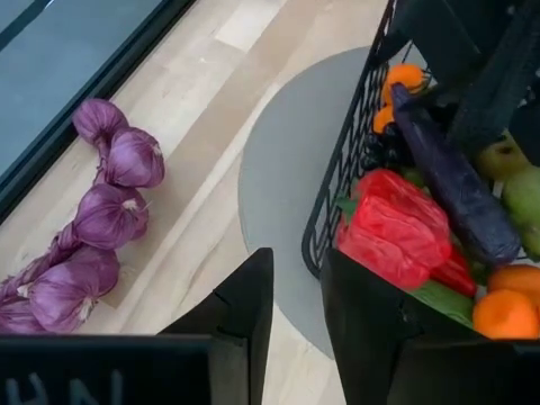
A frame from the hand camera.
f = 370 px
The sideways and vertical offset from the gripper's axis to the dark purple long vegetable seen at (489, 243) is 0.14m to the right and 0.05m down.
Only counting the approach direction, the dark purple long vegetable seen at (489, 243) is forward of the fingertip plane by 0.12m.
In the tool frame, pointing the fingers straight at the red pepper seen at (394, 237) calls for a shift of 0.08m to the right and 0.05m down.
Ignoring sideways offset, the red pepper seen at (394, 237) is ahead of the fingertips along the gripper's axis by 0.13m.
